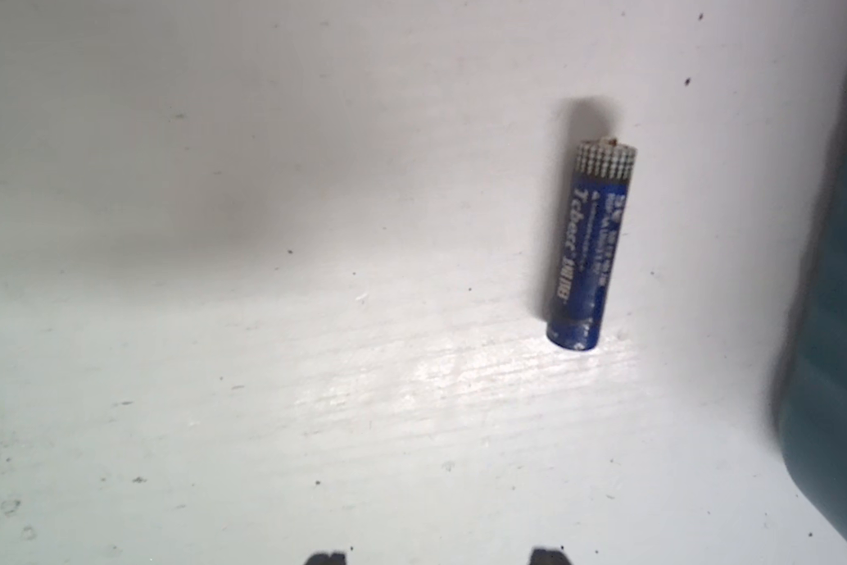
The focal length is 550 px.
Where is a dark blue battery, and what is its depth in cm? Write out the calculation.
Pixel: (591, 247)
Edge pixels: (568, 349), (607, 138)
Span in the image = sqrt((607 - 568)**2 + (349 - 138)**2) = 215 px
Physical span ~ 4.8 cm
Distance = focal length * physical span / span in the image = 550 * 4.8 / 215 = 12.3 cm
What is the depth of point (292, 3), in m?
0.107
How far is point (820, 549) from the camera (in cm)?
21.1
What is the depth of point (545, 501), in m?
0.169
